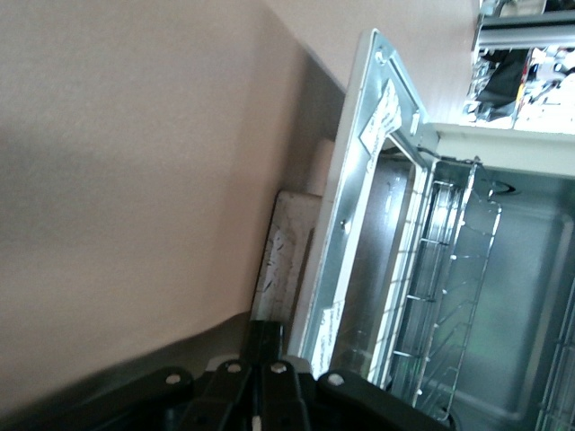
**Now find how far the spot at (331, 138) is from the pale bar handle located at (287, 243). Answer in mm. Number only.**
80

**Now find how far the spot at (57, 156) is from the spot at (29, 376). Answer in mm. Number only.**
58

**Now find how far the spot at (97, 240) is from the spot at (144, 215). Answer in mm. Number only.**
16

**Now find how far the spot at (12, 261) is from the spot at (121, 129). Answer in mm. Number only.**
43

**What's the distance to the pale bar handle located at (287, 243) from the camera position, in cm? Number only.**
16.6

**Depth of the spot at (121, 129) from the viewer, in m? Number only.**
0.098

